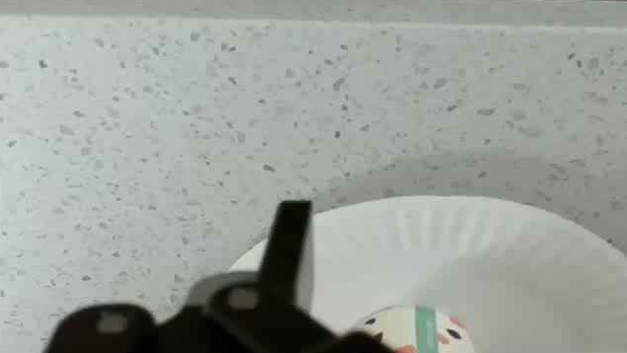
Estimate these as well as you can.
Query: From where the camera stands, is the spot at (x=69, y=301) or the spot at (x=592, y=93) closer? Tell me briefly.
Result: Looks like the spot at (x=592, y=93).
Query: What's the camera depth reading for the spot at (x=334, y=173)? Tell me briefly.
Result: 275 mm.
Query: What is the distance between the camera and the spot at (x=599, y=289)? Tell me briefly.
Result: Roughly 281 mm from the viewpoint.
Query: checking depth order, the spot at (x=91, y=250) or the spot at (x=501, y=3) nearer the camera? Tell me briefly.
Result: The spot at (x=501, y=3) is in front.
Query: How far is the spot at (x=166, y=126) from where the picture was taken? Tell me briefly.
Result: The spot at (x=166, y=126) sits about 272 mm away.
Query: How far off is the spot at (x=592, y=93) from the spot at (x=166, y=126)? Tell me briefly.
Result: It's about 155 mm.
